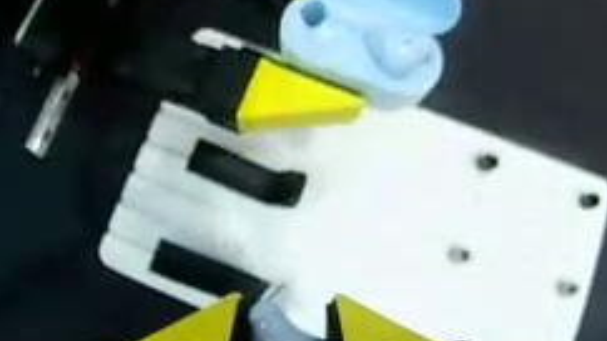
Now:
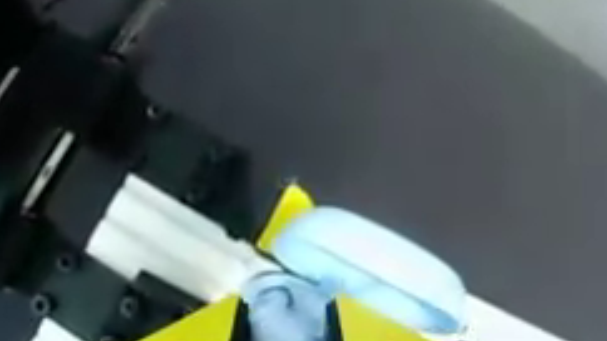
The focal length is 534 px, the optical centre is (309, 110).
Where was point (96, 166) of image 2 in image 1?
[148, 74]
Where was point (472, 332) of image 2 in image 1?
[506, 173]
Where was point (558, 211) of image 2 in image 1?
[562, 63]
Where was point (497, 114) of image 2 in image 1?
out of view
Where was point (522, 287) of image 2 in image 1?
[544, 131]
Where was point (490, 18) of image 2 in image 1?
out of view
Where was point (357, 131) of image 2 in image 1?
hidden
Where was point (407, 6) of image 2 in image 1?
out of view
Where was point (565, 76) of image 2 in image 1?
out of view
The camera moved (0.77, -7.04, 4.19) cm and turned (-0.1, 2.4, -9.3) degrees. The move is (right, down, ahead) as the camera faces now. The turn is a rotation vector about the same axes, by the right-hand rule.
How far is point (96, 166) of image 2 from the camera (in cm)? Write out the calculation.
In image 1: (148, 74)
Lens distortion: too large to triangulate
Estimated depth ≈ 27.3 cm
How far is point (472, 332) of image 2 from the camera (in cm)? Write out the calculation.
In image 1: (506, 173)
Lens distortion: too large to triangulate
Estimated depth ≈ 27.6 cm
